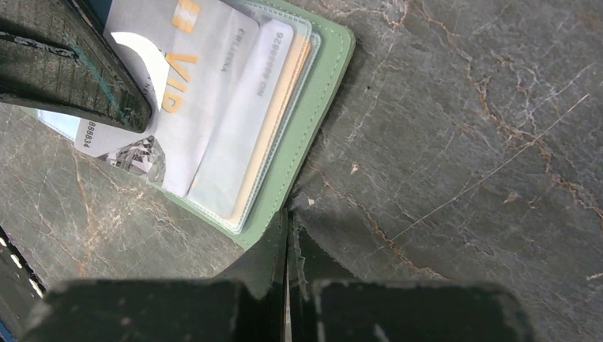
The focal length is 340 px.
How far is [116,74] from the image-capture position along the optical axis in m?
0.13

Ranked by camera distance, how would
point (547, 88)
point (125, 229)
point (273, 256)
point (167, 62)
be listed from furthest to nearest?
point (125, 229) → point (167, 62) → point (547, 88) → point (273, 256)

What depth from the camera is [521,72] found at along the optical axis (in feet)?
0.38

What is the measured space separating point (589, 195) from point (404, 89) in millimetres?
72

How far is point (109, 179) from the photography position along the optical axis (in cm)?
18.3

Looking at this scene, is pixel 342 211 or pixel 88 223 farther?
pixel 88 223

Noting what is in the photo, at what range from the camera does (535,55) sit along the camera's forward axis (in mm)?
115

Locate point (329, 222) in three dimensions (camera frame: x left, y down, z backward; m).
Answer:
(-0.012, 0.023, -0.149)

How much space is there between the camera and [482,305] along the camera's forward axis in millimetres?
32

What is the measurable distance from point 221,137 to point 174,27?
4.7 cm

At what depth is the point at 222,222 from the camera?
0.520 ft

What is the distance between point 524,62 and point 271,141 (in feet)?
0.31

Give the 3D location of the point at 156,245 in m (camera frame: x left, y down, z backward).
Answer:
(0.079, 0.040, -0.182)

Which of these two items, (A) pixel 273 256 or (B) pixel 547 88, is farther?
(B) pixel 547 88

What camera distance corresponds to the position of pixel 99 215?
0.19m

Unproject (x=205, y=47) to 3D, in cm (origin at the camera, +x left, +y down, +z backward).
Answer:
(3.8, -4.9, -13.5)

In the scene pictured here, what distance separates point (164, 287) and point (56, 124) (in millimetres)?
178

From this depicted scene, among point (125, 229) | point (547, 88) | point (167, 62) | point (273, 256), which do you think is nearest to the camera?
point (273, 256)

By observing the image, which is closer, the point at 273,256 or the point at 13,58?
the point at 273,256

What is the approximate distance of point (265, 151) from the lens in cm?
14.3

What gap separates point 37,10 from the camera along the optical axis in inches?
4.66

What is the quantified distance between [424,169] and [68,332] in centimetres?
12.4

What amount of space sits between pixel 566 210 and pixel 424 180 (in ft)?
0.16
